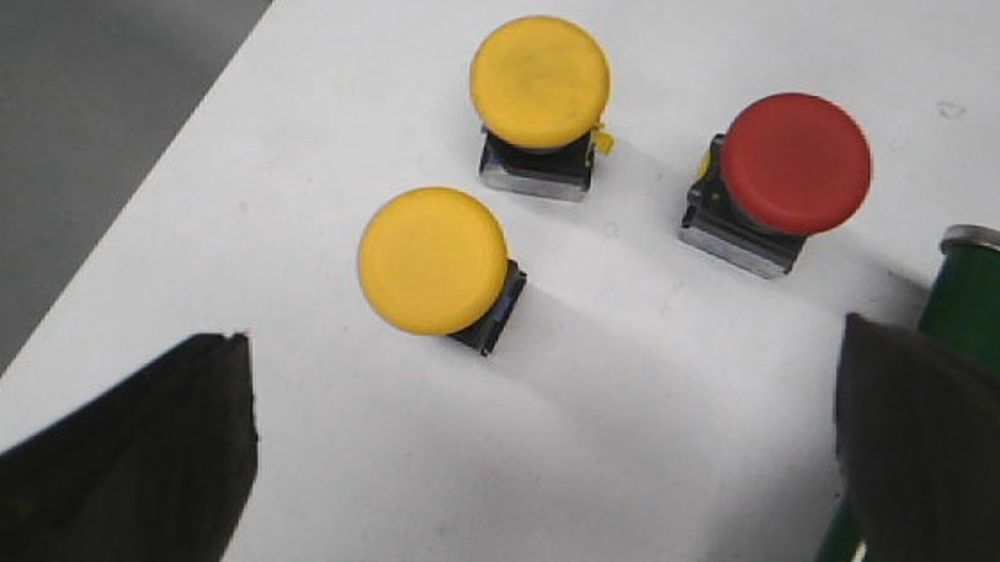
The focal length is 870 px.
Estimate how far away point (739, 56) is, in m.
0.313
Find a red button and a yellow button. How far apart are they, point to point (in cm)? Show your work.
Red button: pixel (794, 152), depth: about 22.6 cm
Yellow button: pixel (540, 72), depth: about 23.3 cm
Offset across the image: about 6.9 cm
Depth offset = 23.3 - 22.6 = 0.7 cm
Distance = sqrt(offset across the image^2 + depth offset^2) = sqrt(6.9^2 + 0.7^2) = 6.9 cm
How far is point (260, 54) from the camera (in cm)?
31.5
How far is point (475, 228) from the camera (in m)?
0.221
